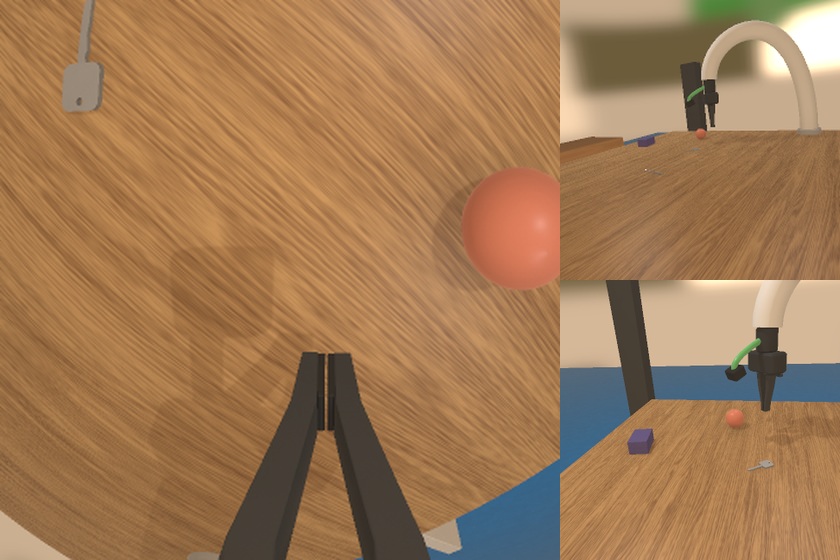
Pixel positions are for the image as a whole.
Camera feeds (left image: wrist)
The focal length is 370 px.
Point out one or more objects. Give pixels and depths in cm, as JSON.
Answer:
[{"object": "ball", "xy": [520, 227], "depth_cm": 10.5}, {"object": "key", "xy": [83, 72], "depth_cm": 14.4}]

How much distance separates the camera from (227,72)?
0.141m

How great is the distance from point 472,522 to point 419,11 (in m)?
2.224

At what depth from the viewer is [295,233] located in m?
0.167

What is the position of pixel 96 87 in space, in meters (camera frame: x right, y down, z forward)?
(-0.089, -0.088, 0.147)

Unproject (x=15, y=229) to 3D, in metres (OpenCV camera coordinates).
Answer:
(-0.166, -0.028, 0.193)

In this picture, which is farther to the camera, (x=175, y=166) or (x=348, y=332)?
(x=348, y=332)

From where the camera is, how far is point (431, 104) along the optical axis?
0.437 feet

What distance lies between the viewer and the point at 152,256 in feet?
0.603

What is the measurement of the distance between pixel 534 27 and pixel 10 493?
741mm

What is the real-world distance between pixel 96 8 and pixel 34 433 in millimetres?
348

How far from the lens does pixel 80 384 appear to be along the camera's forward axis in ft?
0.786

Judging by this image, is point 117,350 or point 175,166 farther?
point 117,350

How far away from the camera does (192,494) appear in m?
0.280

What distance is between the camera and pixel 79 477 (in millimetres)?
310

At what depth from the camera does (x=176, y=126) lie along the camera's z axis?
15.4 cm

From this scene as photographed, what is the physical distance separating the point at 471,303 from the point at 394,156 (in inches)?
3.27
